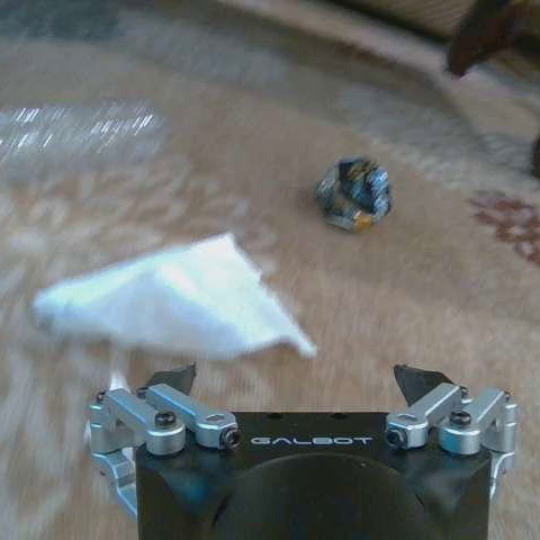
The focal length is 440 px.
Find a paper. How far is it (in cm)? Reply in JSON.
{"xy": [168, 298], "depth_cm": 29.6}
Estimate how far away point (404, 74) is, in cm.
121.1
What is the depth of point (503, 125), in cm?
112.2
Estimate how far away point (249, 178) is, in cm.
53.8
